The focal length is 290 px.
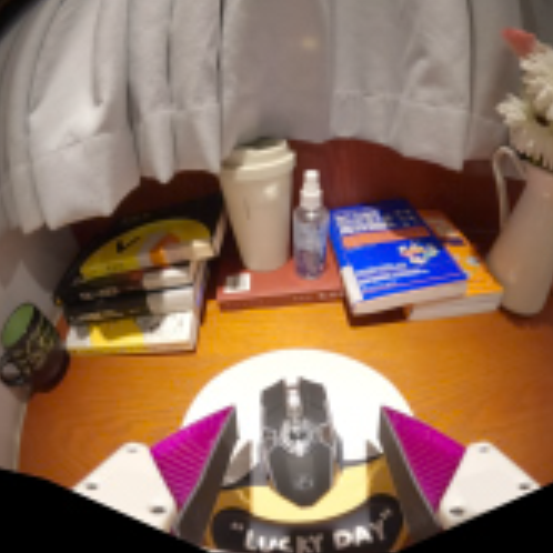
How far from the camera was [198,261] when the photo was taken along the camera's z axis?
35.9cm

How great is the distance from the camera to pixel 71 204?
0.20 metres

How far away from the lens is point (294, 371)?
29.6 centimetres

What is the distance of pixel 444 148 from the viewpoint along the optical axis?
0.807ft

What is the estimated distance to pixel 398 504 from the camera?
6.60 inches

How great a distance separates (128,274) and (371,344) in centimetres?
31.0

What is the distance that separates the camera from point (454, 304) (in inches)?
12.59

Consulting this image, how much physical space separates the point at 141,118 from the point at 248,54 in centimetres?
11.1

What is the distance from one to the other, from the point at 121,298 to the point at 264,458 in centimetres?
25.6

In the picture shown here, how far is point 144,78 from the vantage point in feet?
0.58

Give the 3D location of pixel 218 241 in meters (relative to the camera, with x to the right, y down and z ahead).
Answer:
(-0.072, -0.044, 0.354)

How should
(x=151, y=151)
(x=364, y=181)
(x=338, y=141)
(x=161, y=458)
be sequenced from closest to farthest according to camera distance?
1. (x=161, y=458)
2. (x=151, y=151)
3. (x=338, y=141)
4. (x=364, y=181)

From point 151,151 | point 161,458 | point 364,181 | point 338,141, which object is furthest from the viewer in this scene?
point 364,181

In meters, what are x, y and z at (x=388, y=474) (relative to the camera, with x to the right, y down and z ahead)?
(0.094, 0.172, 0.197)

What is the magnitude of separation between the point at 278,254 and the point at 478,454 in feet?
1.09

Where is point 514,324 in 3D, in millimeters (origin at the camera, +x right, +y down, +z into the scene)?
(333, 62, 303)

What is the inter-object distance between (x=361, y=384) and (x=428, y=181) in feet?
1.20

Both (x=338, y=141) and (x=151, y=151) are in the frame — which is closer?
(x=151, y=151)

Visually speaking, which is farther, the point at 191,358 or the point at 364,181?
the point at 364,181

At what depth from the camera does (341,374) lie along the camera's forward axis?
0.940 ft

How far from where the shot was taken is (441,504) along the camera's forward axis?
0.06 m

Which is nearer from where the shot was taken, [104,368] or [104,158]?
[104,158]

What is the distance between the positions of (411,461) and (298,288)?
28.4cm
